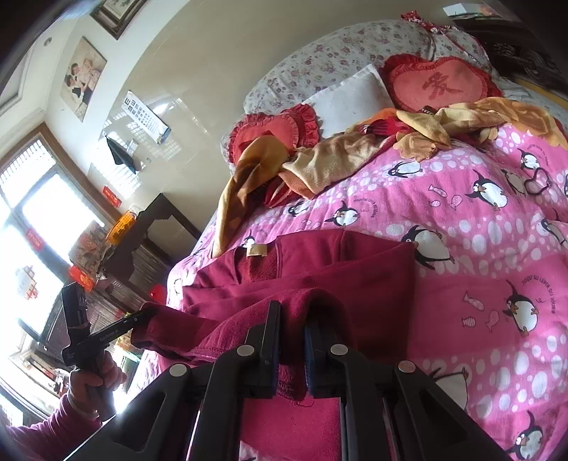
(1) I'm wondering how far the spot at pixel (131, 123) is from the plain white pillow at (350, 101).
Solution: Around 157.3 centimetres.
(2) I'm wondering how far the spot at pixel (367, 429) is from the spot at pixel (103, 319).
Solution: Around 255.4 centimetres.
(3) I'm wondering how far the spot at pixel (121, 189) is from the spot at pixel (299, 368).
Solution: Around 238.6 centimetres.
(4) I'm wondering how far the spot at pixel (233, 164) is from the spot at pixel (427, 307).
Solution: Around 95.8 centimetres.
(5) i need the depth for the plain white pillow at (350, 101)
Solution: Around 55.4 centimetres.
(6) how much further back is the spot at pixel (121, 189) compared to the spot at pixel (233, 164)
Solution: Around 74.9 centimetres.
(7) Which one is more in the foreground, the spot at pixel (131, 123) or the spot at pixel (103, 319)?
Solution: The spot at pixel (131, 123).
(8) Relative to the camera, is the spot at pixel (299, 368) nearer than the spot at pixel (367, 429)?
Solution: No.
